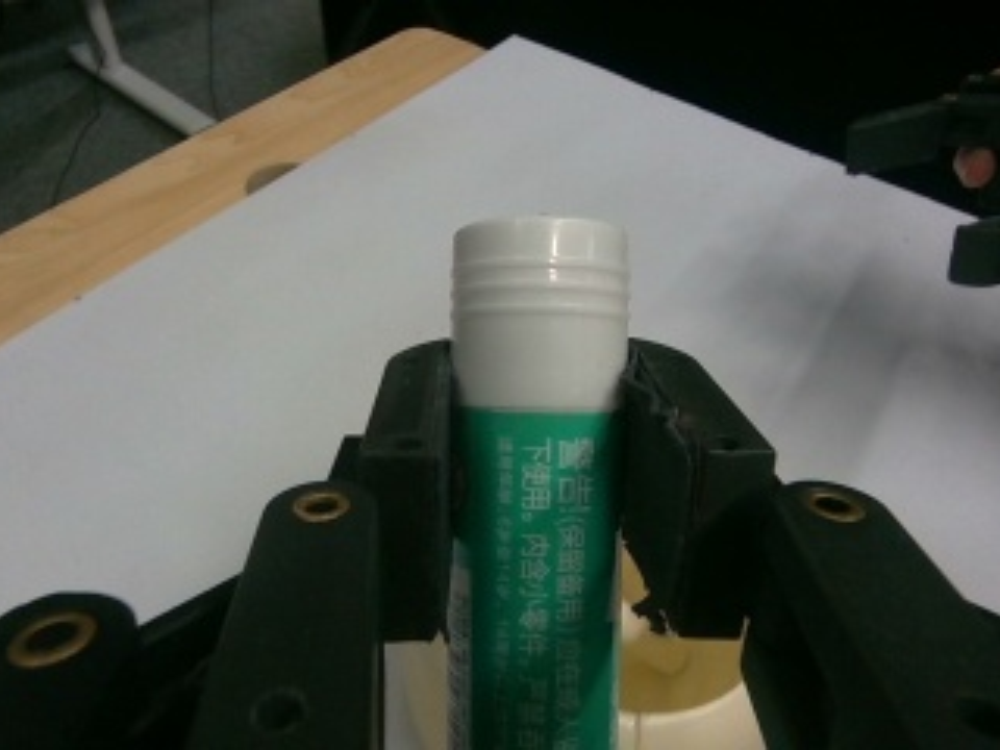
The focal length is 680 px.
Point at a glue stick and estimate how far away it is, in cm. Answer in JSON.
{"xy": [539, 264], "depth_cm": 8.2}
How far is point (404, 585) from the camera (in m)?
0.07
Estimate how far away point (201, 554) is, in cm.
25.7
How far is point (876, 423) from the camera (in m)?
0.33
